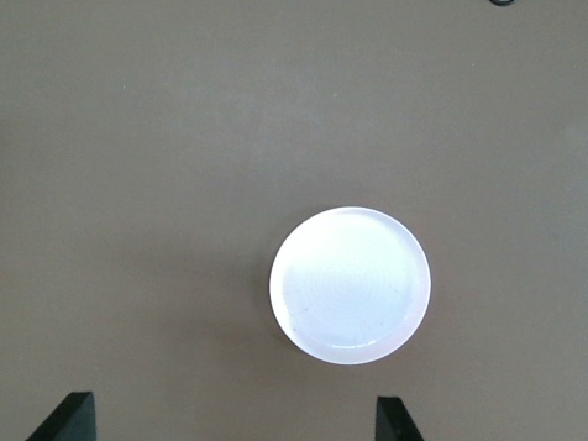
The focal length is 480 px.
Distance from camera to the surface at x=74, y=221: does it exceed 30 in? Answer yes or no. No
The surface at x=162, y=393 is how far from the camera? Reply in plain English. Around 22.8 in.
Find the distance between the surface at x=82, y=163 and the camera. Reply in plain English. The surface at x=82, y=163 sits about 21.8 in away.
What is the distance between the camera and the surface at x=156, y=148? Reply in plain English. The camera is 21.9 in from the surface at x=156, y=148.
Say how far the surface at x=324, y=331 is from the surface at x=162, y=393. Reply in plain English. Best guess: 8.5 in.
